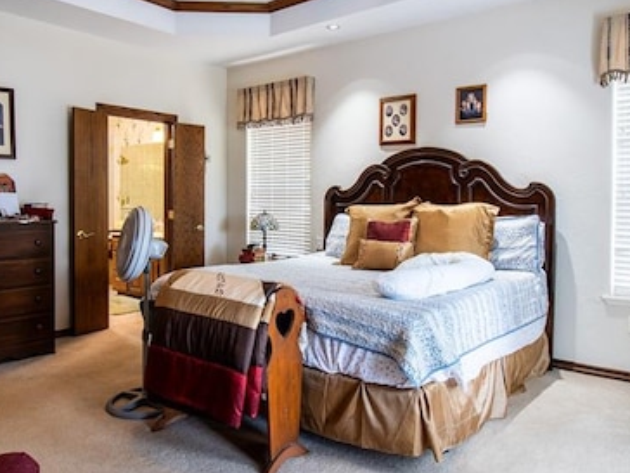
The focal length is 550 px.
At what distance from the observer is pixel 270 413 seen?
2516 mm

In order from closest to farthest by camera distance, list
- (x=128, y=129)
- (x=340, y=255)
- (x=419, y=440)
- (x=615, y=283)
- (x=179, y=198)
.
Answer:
(x=419, y=440) → (x=615, y=283) → (x=340, y=255) → (x=179, y=198) → (x=128, y=129)

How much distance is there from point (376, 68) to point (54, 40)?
2.89 m

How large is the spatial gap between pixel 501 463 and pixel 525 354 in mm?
1153

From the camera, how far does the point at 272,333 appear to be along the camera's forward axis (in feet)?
8.24

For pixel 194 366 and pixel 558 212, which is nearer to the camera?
pixel 194 366

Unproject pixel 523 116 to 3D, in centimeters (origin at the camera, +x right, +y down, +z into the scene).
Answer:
(159, -92, 426)

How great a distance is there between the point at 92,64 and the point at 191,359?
3.45m

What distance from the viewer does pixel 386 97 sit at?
16.3 feet

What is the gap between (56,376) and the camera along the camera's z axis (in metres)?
3.77

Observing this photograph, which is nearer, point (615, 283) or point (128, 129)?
point (615, 283)

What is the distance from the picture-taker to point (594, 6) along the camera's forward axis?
12.9ft

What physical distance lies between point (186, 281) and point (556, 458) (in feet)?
6.74

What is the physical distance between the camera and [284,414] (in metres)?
2.60

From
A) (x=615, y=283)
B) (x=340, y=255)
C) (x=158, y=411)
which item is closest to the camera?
(x=158, y=411)

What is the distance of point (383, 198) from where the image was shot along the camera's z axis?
193 inches

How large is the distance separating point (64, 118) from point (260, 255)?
222cm

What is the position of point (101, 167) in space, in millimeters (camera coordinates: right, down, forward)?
(-2003, -649, 4964)

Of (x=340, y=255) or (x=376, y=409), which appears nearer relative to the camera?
(x=376, y=409)

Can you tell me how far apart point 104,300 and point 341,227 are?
2344mm

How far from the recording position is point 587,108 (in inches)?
157

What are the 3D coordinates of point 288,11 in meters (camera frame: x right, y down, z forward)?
(-0.25, -2.03, 4.84)

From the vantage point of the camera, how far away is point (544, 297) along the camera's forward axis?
13.0 feet
